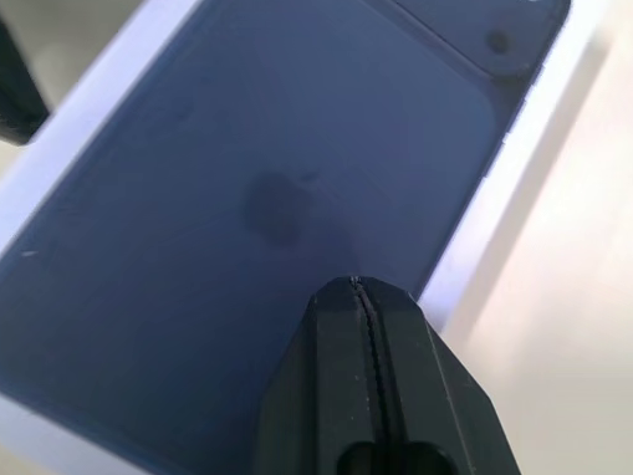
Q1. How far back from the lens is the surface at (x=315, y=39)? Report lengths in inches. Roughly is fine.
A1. Approx. 4 in

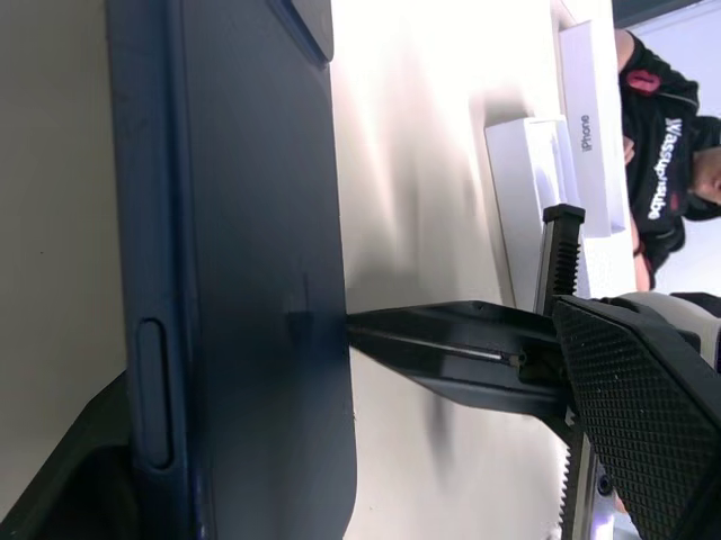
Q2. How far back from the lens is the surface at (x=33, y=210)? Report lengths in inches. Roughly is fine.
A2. Approx. 3 in

